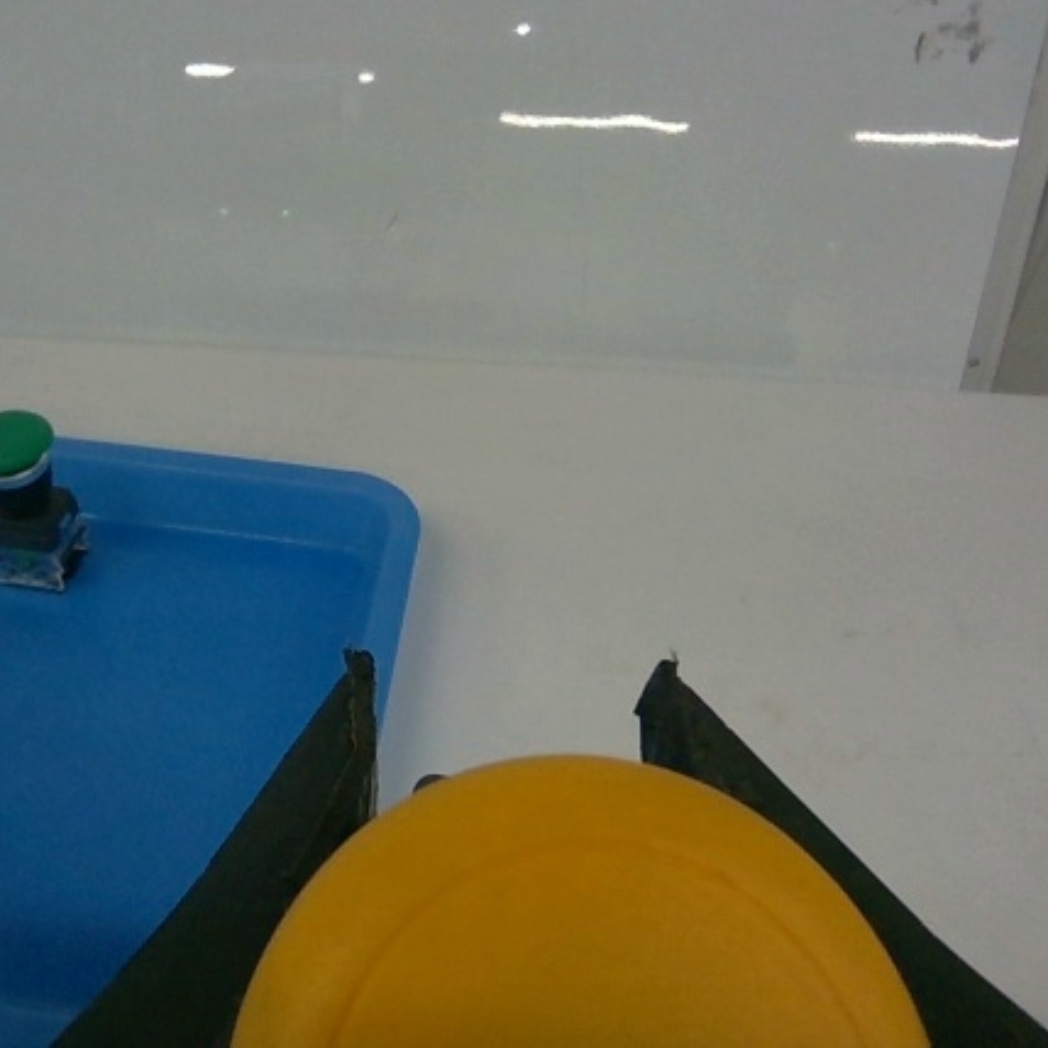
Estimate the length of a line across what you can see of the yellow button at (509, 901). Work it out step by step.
Real span ≈ 3.9 cm
Endpoints: (294, 901), (851, 901)
Apparent span = 851 − 294 = 557 px
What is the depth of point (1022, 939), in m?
0.336
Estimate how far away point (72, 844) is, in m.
0.342
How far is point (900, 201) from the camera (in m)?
0.567
